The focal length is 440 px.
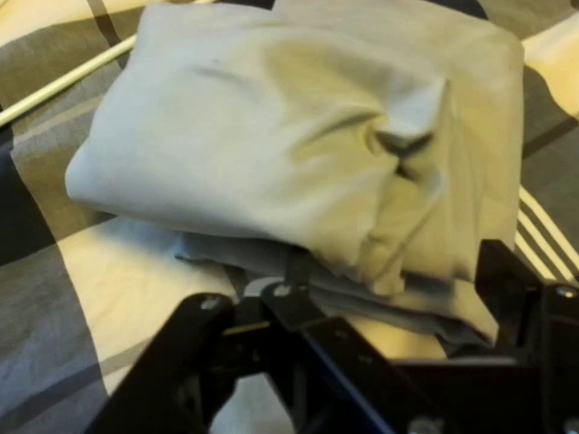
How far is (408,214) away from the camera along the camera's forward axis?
0.176 metres

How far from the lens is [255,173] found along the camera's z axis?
170mm

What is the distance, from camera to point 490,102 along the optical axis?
0.845 feet

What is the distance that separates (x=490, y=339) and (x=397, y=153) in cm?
10.4

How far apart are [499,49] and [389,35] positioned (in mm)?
72

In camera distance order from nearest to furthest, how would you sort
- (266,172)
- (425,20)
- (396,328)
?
(266,172) < (396,328) < (425,20)

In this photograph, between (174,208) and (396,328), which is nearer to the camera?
(174,208)

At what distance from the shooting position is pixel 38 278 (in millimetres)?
243

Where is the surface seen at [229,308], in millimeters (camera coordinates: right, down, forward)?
(-16, 25, 120)

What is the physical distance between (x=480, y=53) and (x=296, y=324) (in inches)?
9.60

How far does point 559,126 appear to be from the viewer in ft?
0.892

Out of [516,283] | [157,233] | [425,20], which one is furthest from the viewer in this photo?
[425,20]

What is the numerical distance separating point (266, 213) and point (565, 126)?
0.720ft

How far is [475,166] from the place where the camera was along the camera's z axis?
0.236 meters

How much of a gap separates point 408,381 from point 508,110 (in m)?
0.228

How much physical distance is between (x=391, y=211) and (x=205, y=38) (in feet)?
0.366

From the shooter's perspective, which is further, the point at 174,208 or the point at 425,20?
the point at 425,20

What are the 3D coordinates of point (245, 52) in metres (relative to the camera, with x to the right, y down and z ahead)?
(-0.018, -0.069, 0.187)

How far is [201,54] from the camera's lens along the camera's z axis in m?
0.191

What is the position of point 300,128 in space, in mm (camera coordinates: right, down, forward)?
(4, -34, 172)

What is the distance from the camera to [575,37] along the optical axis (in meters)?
0.296

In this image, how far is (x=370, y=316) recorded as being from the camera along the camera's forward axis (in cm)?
22.4

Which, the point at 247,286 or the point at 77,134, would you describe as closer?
the point at 247,286
